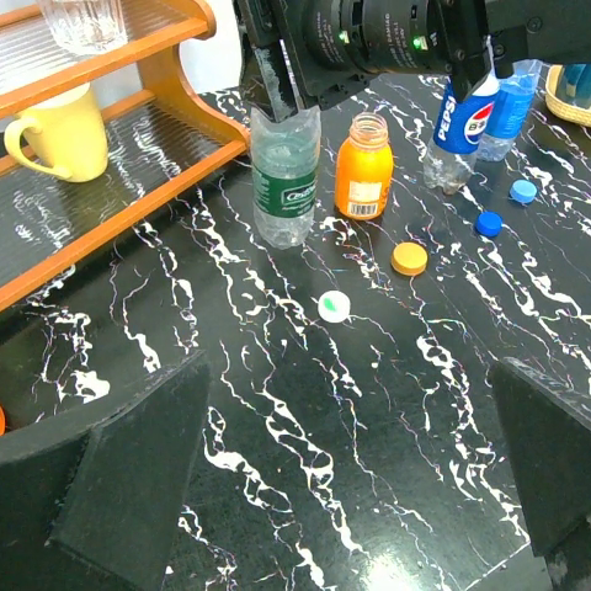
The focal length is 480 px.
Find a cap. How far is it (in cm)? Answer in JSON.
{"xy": [410, 257], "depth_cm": 53.7}
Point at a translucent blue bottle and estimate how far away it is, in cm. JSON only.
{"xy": [516, 92], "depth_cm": 58.6}
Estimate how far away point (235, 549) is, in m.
0.358
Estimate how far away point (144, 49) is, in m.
0.464
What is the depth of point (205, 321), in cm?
47.3
